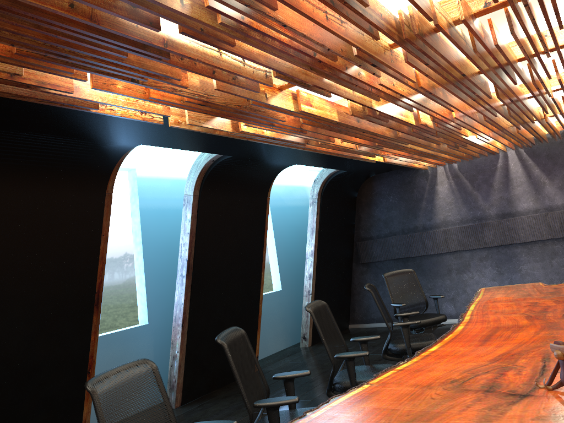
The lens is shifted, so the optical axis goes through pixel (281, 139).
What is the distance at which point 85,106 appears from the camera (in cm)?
343

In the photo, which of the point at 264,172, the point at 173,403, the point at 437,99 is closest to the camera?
the point at 437,99

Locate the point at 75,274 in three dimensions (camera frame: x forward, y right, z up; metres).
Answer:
(5.03, -2.15, -1.41)

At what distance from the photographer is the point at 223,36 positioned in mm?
2741

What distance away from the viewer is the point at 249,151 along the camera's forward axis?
6172 mm

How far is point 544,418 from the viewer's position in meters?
2.16

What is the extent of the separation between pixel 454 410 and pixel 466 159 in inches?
283

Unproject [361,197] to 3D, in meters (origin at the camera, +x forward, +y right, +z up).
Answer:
(10.44, 1.72, -1.26)

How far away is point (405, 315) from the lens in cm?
577

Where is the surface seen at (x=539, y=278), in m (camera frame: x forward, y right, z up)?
(8.38, 4.47, -2.42)

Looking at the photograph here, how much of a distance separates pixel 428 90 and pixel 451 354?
2.14 metres

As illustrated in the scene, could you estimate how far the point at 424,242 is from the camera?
9549 mm

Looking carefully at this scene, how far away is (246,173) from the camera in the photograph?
7.11 meters

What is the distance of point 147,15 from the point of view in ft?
8.13

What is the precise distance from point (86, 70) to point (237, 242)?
477 cm

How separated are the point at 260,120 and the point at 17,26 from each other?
244 centimetres

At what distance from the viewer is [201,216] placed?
21.5 ft

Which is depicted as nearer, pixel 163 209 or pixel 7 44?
pixel 7 44

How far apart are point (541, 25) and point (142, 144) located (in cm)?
429

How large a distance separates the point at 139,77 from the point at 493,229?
25.6ft

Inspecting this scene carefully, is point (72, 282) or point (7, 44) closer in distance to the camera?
point (7, 44)

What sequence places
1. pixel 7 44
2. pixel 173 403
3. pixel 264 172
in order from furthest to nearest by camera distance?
pixel 264 172 > pixel 173 403 > pixel 7 44
